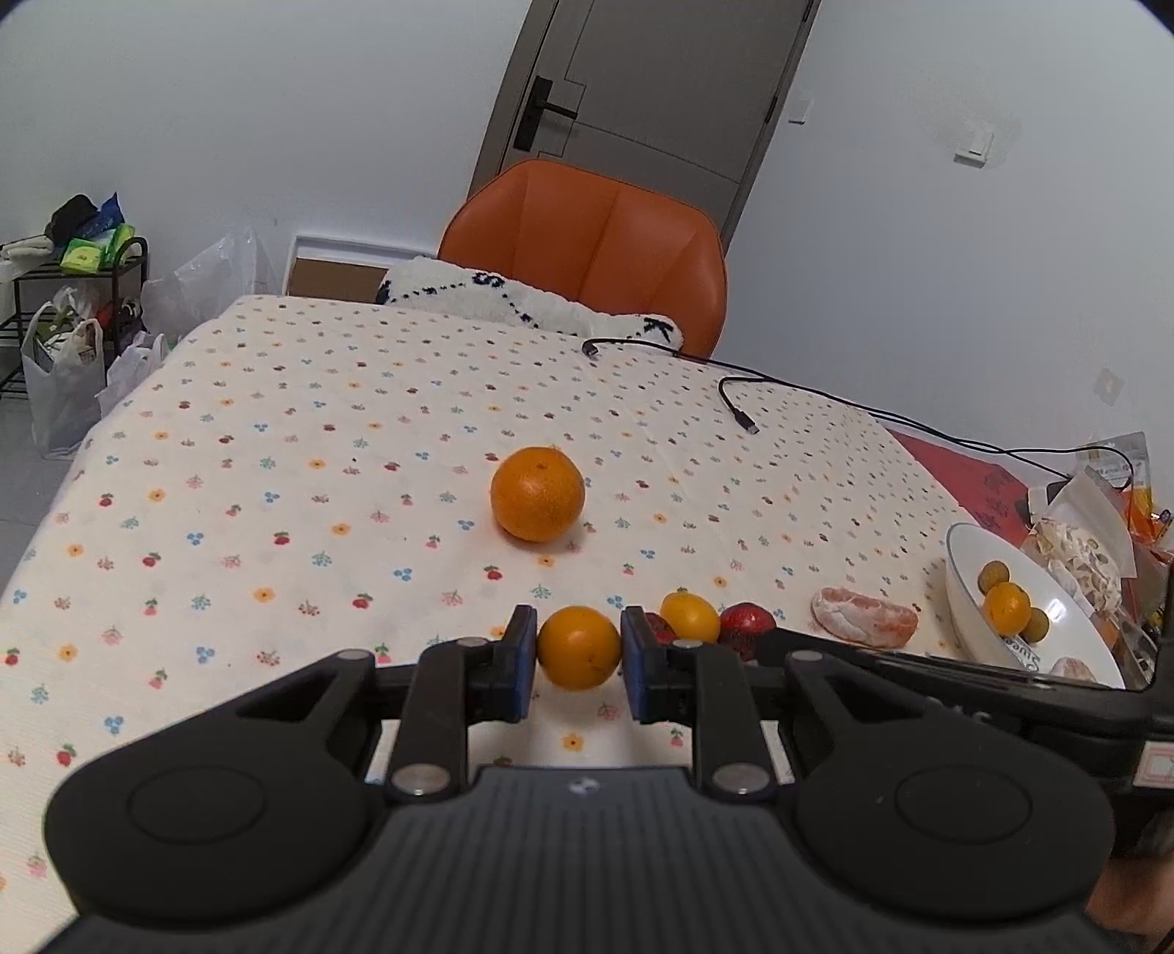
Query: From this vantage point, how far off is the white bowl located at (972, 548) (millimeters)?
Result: Roughly 342 millimeters.
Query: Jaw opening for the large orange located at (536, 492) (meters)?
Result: Looks like 0.041 meters.
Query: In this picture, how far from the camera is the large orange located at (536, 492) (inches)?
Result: It's about 9.0 inches away.
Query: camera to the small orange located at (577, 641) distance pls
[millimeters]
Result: 138 millimeters, roughly.
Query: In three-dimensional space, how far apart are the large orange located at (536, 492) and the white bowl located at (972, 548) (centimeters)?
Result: approx 34.2 centimeters
